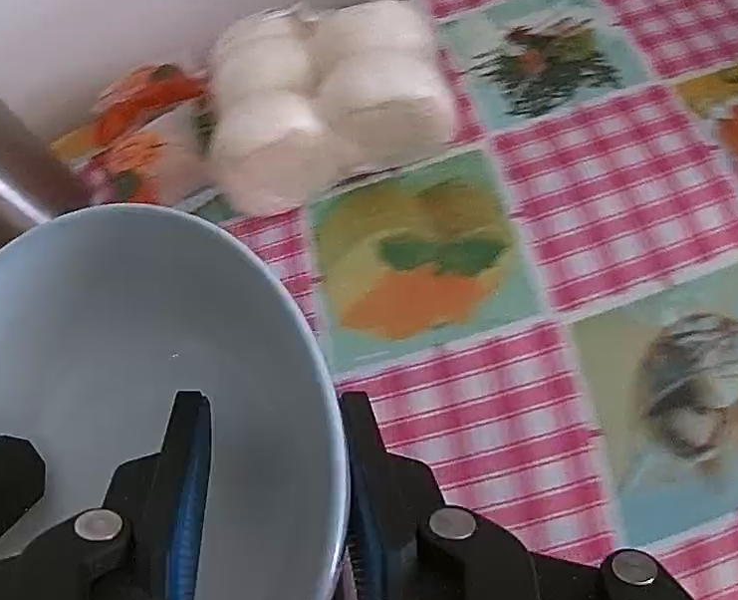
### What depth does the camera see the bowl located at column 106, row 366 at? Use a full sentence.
Looking through the camera, the bowl located at column 106, row 366 is about 142 millimeters away.

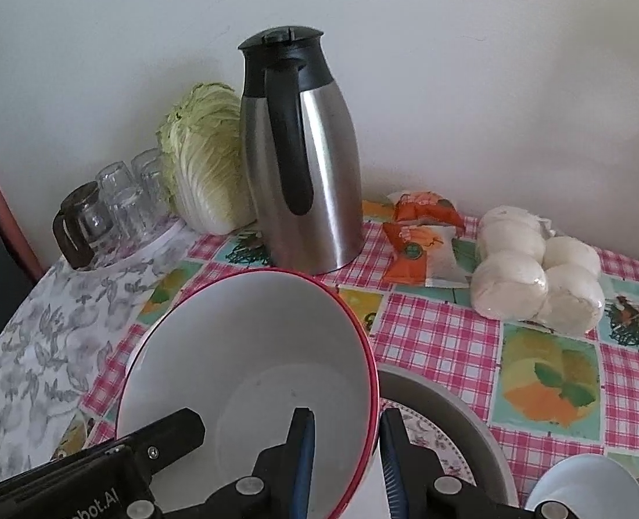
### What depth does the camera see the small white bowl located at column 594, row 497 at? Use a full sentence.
Looking through the camera, the small white bowl located at column 594, row 497 is about 157 millimeters away.

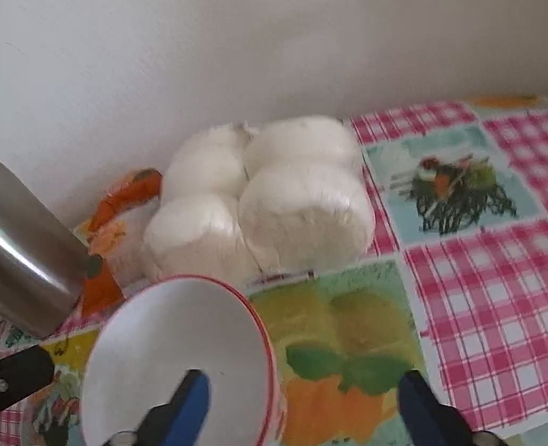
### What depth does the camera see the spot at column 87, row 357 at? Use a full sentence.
Looking through the camera, the spot at column 87, row 357 is about 229 millimeters away.

